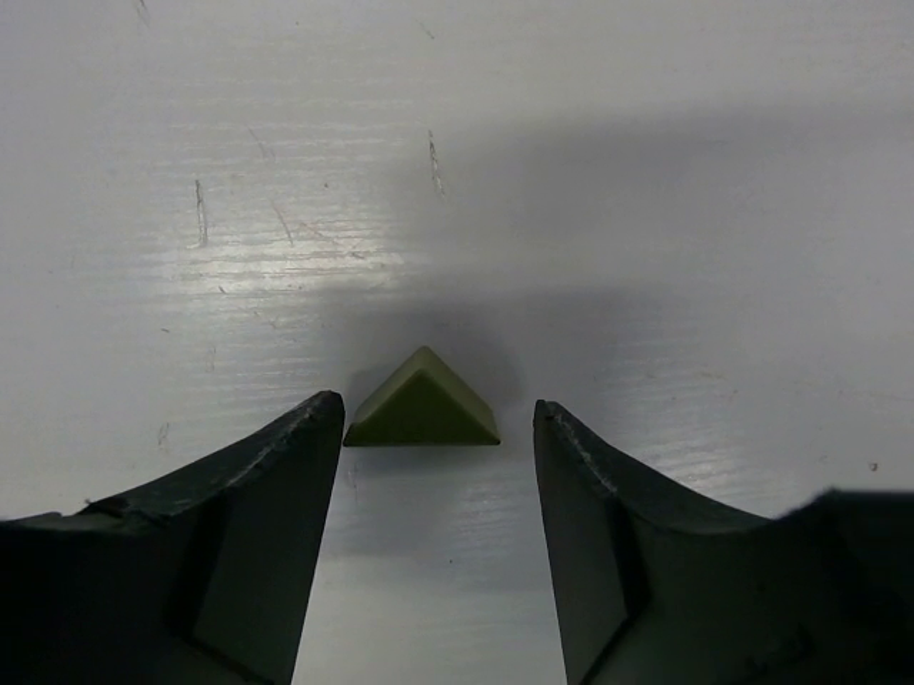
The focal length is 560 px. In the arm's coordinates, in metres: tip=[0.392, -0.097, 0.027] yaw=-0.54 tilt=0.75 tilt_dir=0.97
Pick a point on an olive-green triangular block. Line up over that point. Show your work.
Olive-green triangular block: pixel (423, 403)
Where the gripper would land: (434, 410)
Offset right in the image ≈ -0.002 m
Offset up in the image ≈ 0.006 m
Image right, in the arm's axes = (cos(yaw), sin(yaw)) = (cos(-0.54), sin(-0.54)) = (0.858, -0.514)
Image up, in the arm's axes = (-sin(yaw), cos(yaw)) = (0.514, 0.858)
Move = offset right * image right + offset up * image up = -0.002 * (0.858, -0.514) + 0.006 * (0.514, 0.858) = (0.001, 0.006) m
Goal = tip + move = (0.392, -0.097) + (0.001, 0.006) = (0.393, -0.091) m
Distance to move = sqrt(0.001^2 + 0.006^2) = 0.006 m
Lined up before moving (within 0.02 m)? 0.006 < 0.02, so yes
